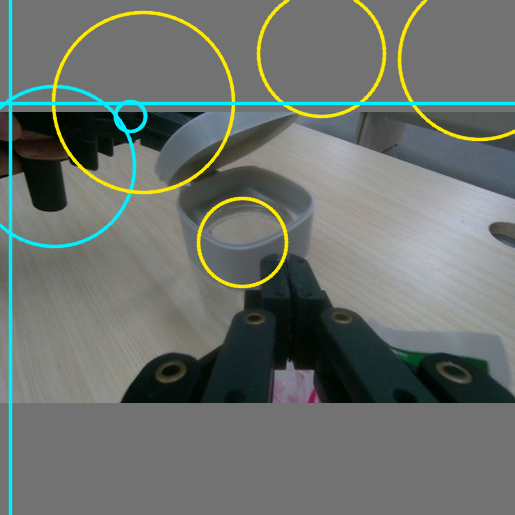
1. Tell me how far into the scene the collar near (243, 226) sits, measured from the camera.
Close to 30.6 cm.
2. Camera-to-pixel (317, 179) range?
37.8 cm.
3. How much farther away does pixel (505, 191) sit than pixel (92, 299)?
By about 130.2 cm.
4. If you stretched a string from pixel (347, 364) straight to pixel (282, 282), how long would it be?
About 3.7 cm apart.
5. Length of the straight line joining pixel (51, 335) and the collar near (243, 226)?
Somewhere around 20.3 cm.
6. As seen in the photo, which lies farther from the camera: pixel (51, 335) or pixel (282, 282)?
The more distant is pixel (51, 335).
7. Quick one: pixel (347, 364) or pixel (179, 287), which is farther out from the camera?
Pixel (179, 287) sits farther back.
